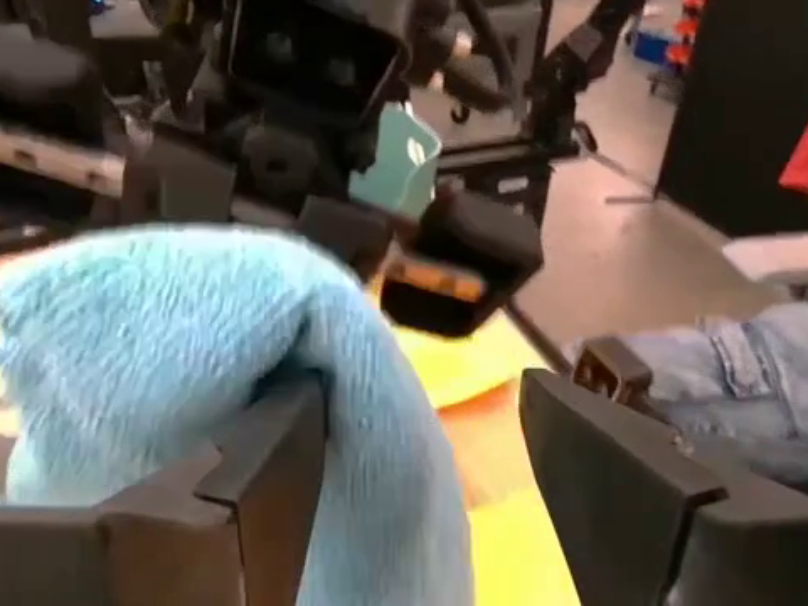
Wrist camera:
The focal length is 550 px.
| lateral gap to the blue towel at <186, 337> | 43 mm to the left |
